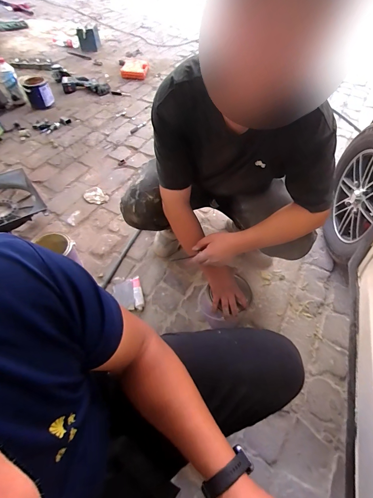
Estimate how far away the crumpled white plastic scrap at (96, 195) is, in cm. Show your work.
Endpoints: (82, 196), (108, 196)
True size ≈ 13.2 cm
Size in the image = 108 − 82 = 26 px
Focal length ≈ 270 px
Depth = focal length × true size ÷ size in the image = 270 × 13.2 ÷ 26 = 137.1 cm
